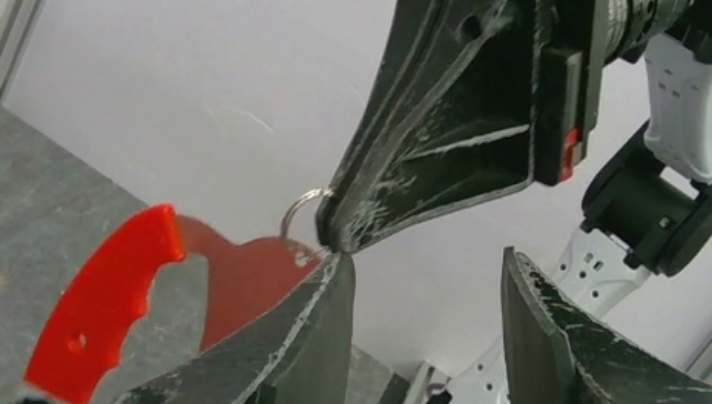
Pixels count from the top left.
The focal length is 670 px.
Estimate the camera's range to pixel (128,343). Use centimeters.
67.1 centimeters
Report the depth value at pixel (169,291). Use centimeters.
77.4 centimeters
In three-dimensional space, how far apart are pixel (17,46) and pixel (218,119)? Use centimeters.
30.9 centimeters
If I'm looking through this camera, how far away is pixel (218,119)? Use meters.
0.919 meters
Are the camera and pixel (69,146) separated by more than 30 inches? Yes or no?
yes
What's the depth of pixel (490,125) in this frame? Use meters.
0.228 meters
